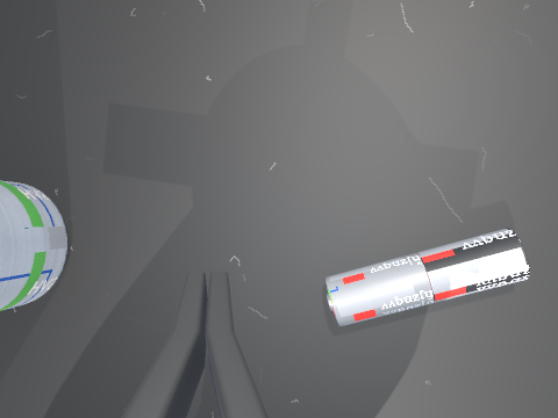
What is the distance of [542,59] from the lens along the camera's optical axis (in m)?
0.172

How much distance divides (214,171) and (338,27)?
0.244ft

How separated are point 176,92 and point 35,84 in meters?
0.065

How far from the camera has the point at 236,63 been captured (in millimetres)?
187

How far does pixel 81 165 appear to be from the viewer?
0.637 feet

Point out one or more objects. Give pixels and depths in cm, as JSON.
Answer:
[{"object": "battery", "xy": [428, 276], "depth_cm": 15.8}]

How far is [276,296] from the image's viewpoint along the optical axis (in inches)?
7.18

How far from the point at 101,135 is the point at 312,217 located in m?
0.096

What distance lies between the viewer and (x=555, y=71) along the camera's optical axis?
0.563 feet

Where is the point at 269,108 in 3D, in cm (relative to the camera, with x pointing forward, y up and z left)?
(18.4, 4.0, 0.4)

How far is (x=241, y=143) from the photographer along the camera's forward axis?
0.186 meters

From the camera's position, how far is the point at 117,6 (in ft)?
0.636

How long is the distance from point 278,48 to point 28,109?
0.112 m

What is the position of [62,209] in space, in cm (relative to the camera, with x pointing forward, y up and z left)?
(19.5, 0.0, 9.3)

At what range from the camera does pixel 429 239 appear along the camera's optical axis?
0.176 m

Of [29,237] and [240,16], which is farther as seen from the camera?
[240,16]
